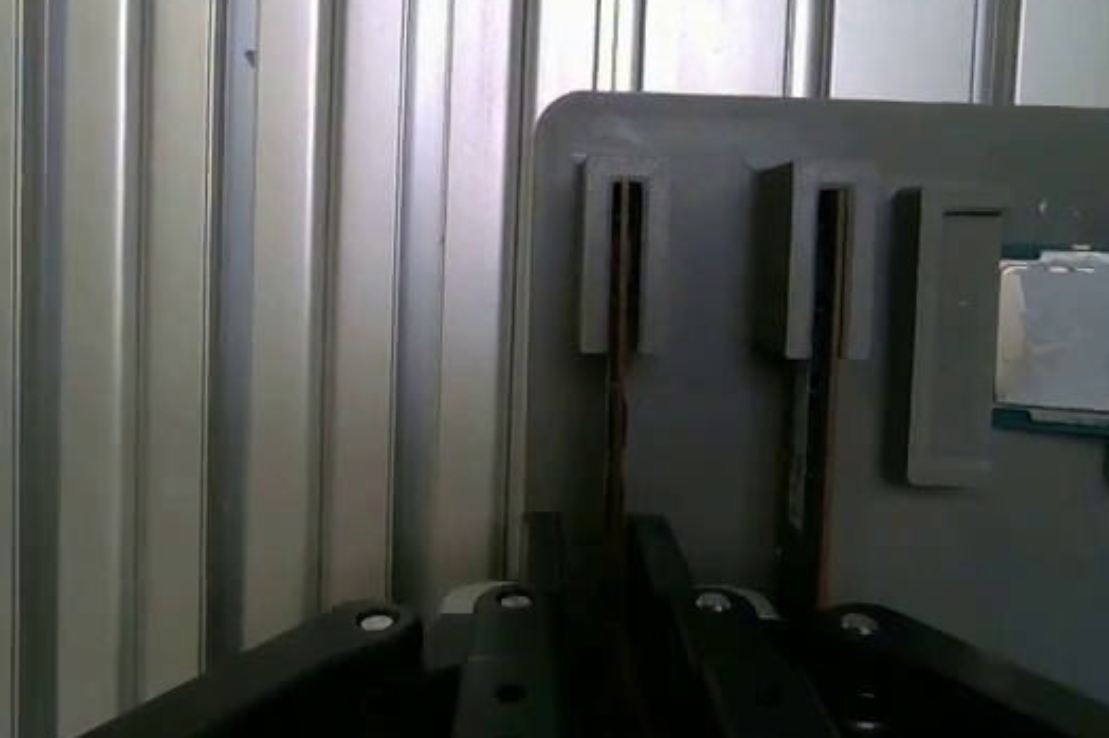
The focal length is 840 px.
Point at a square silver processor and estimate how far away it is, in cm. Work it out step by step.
Location: (1088, 318)
Edge pixels: (1082, 417), (1089, 250)
Size in pixels = √((1089 − 1082)² + (417 − 250)²) = 167 px
True size ≈ 3.2 cm
Depth = focal length × true size ÷ size in pixels = 840 × 3.2 ÷ 167 = 16.1 cm
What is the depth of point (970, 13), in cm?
17.1
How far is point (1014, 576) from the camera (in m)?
0.170
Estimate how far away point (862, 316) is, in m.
0.144
